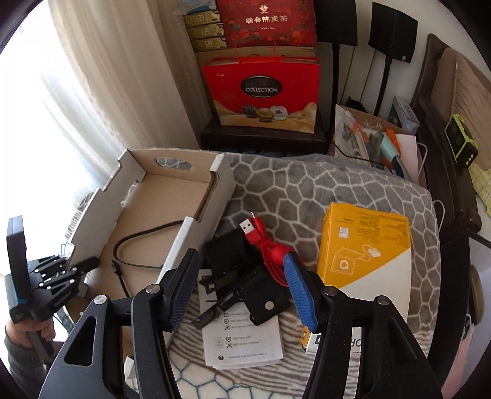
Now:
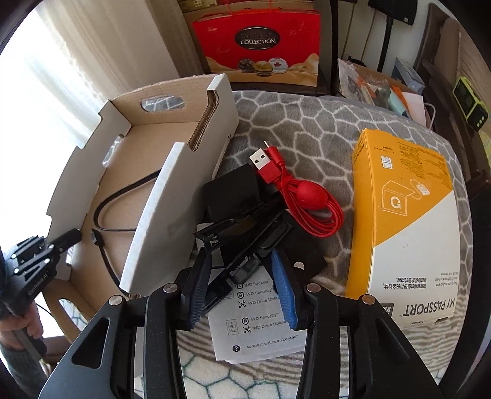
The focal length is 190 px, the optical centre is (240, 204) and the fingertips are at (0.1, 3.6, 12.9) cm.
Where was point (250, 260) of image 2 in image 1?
[234, 296]
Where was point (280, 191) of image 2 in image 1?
[260, 250]
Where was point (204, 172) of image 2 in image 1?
[206, 233]
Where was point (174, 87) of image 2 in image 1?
[184, 155]
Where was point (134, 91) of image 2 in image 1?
[150, 149]
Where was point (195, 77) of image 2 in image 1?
[201, 151]
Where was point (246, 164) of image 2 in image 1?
[237, 229]
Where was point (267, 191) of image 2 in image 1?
[251, 248]
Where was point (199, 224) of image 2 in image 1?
[201, 269]
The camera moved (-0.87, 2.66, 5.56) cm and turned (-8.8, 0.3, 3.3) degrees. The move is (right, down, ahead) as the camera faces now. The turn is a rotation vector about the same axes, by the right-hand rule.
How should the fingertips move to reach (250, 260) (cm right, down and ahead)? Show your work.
Same point in image 1: (234, 296)
Lens distortion: small
With the camera's turn undone = (234, 296) rotated by (8.8, -0.3, -3.3) degrees = (238, 262)
Shift in x = 238 - 250 = -12 px
Pixels from centre = 238 - 240 = -2 px
Depth = (focal length · move right - pixels from centre · move ahead) / shift = (190 · (-0.87) - (-2) · 5.56) / (-12) = (-165.3 - (-11.12)) / (-12) = -154.18 / (-12) = 12.8 cm
Right of the camera ≈ 0.7 cm
Down from the camera ≈ 4.0 cm
Offset = (right, down, depth) - fingertips = (0.7, 4.0, 12.8) - (0.1, 3.6, 12.9) = (0.6, 0.4, -0.1) cm
Between the fingers? yes
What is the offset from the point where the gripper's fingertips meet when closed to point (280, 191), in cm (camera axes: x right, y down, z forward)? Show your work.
Same point in image 1: (260, 250)
Lens distortion: too large to triangulate
Estimated depth ≈ 13.8 cm
Right of the camera = (x - centre x) · depth / focal length = (280 - 240) · 13.8 / 190 = 2.9 cm
Down from the camera = (y - centre y) · depth / focal length = (191 - 204) · 13.8 / 190 = -0.9 cm
Offset = (right, down, depth) - fingertips = (2.9, -0.9, 13.8) - (0.1, 3.6, 12.9) = (2.8, -4.5, 0.9) cm
Between the fingers? no
